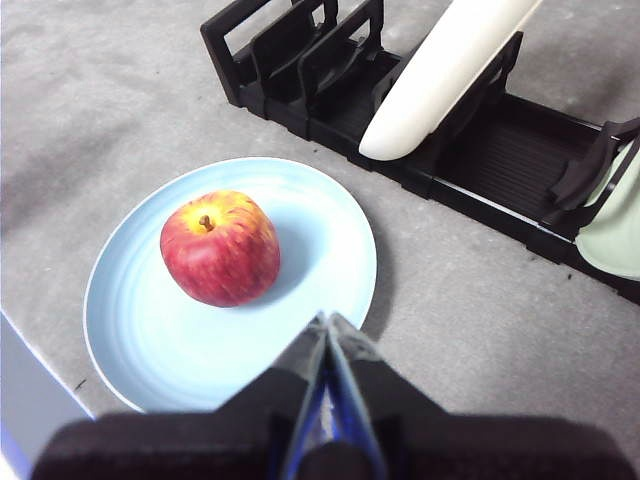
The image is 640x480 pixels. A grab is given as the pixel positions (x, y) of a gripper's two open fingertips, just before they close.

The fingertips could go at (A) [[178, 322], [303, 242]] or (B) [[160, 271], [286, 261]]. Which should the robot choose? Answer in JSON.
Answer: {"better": "B", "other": "slips"}

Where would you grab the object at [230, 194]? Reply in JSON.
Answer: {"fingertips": [[162, 290], [284, 217]]}

